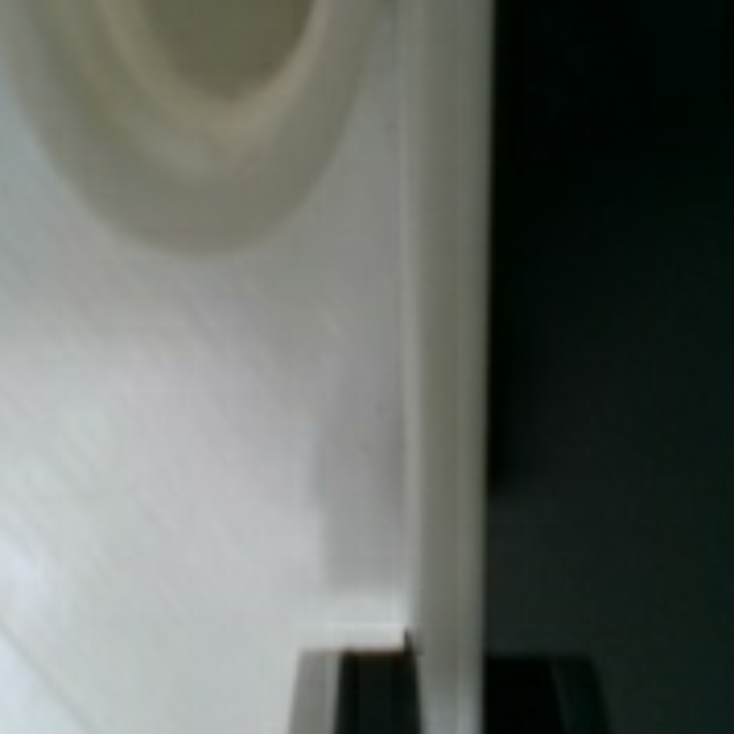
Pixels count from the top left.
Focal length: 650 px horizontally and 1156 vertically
Operator: How far is the spot at (x=538, y=278) from where the picture was taken?
Robot: In this image, the depth of the spot at (x=538, y=278) is roughly 9.8 centimeters.
Operator: How far is the spot at (x=653, y=138) from where the picture was taken?
Robot: In this image, the depth of the spot at (x=653, y=138) is roughly 9.3 centimeters.
Operator: How far is the spot at (x=595, y=599) from where the picture was taken?
Robot: In this image, the depth of the spot at (x=595, y=599) is roughly 11.0 centimeters.
Operator: How far is the spot at (x=715, y=698) from where the picture was taken?
Robot: In this image, the depth of the spot at (x=715, y=698) is roughly 11.5 centimeters.
Operator: How far is the spot at (x=682, y=352) from where the picture was taken?
Robot: In this image, the depth of the spot at (x=682, y=352) is roughly 10.0 centimeters.
Operator: How far is the spot at (x=616, y=212) from where the picture was taken?
Robot: In this image, the depth of the spot at (x=616, y=212) is roughly 9.5 centimeters.
Operator: Find the distance between the spot at (x=616, y=237) and the camera.
Robot: Seen from the camera, the spot at (x=616, y=237) lies at a depth of 9.6 centimeters.
